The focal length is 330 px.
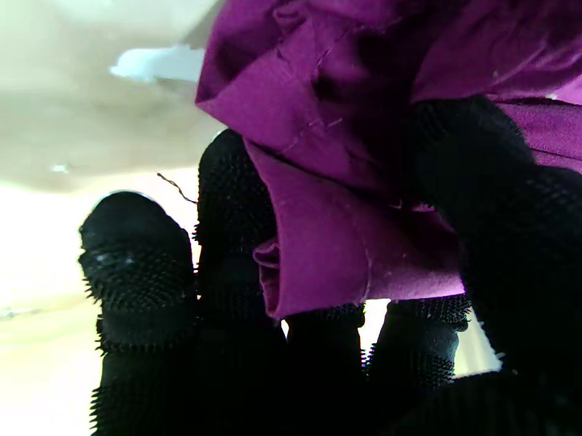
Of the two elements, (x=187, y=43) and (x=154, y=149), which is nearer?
(x=187, y=43)

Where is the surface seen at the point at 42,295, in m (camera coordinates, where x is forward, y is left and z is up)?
(0.186, 0.132, -0.042)

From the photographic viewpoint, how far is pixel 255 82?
0.072m

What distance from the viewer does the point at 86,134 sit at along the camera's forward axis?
0.254ft

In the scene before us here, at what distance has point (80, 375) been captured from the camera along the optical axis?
1.179ft

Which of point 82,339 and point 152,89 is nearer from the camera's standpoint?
point 152,89

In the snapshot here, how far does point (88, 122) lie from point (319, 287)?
6.2 centimetres

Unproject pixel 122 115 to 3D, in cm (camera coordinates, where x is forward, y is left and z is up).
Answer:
(7.5, 3.6, 2.2)

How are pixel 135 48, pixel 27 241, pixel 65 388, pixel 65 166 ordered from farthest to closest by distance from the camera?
pixel 65 388, pixel 27 241, pixel 65 166, pixel 135 48

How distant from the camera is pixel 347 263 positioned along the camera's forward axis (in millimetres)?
78

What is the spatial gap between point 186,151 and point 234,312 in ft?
0.152

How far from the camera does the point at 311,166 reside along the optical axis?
83mm

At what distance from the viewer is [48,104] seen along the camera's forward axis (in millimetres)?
67

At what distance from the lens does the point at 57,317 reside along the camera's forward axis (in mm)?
248

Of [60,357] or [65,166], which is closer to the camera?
[65,166]

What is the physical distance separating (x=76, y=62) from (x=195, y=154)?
0.129 ft

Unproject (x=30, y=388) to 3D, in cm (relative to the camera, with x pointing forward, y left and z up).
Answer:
(34.1, 25.6, -16.8)

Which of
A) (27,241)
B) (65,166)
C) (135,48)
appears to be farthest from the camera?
(27,241)

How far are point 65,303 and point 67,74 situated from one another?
0.204m

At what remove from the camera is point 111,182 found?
0.098m

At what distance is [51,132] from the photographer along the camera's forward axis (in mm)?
74

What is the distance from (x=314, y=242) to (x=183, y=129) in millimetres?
43

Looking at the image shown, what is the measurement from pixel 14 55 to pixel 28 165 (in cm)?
3.4
